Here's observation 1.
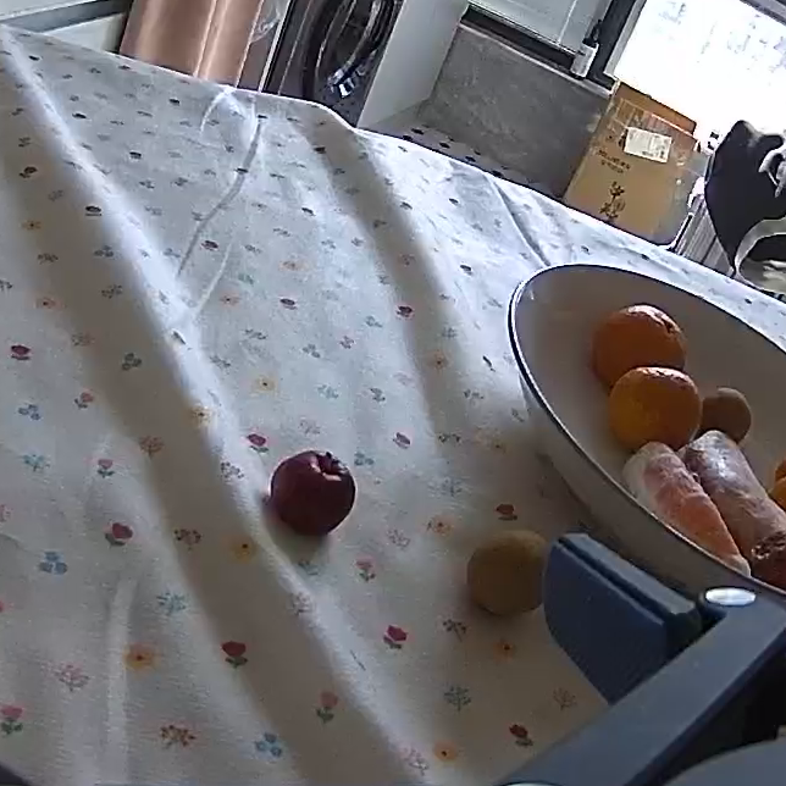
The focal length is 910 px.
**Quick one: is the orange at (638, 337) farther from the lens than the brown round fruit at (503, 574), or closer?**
farther

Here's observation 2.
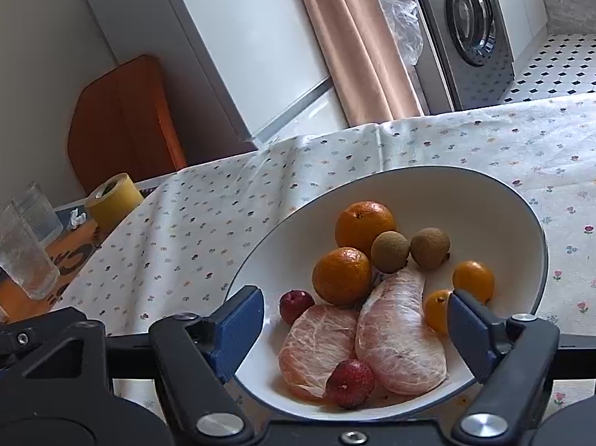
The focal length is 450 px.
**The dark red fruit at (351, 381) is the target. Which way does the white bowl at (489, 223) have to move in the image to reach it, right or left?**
left

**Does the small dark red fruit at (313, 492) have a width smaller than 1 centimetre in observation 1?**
no

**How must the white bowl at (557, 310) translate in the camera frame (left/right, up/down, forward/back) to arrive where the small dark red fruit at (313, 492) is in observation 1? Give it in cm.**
10.9 centimetres left, 5.5 centimetres down, 11.1 centimetres back

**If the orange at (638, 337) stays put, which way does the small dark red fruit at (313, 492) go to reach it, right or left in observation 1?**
right

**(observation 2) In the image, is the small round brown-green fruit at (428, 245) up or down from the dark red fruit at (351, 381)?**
up

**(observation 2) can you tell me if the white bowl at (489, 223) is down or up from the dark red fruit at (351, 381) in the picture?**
up

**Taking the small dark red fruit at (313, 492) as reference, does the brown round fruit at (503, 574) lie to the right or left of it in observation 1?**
right

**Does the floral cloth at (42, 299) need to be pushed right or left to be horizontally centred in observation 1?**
right

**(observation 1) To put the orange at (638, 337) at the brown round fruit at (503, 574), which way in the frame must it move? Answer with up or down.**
down

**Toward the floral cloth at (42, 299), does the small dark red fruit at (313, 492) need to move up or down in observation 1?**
up

